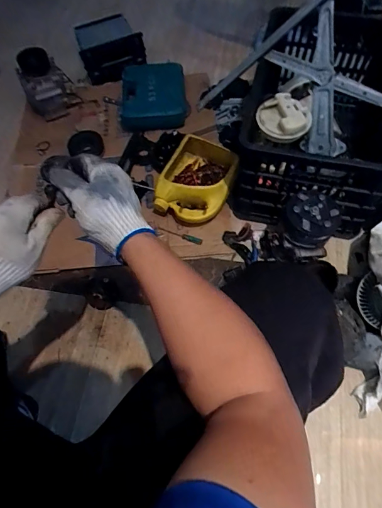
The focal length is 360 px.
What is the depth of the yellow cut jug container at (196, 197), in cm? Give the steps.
Opposite edges: (212, 142), (181, 222)
Real span ~ 22.7 cm
Span in the image = sqrt((212 - 181)**2 + (222 - 142)**2) = 86 px
Depth = focal length * real span / span in the image = 360 * 22.7 / 86 = 95.0 cm
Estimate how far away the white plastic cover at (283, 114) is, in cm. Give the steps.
Opposite edges: (255, 118), (311, 118)
Real span ~ 12.6 cm
Span in the image = 311 - 255 = 56 px
Depth = focal length * real span / span in the image = 360 * 12.6 / 56 = 81.0 cm
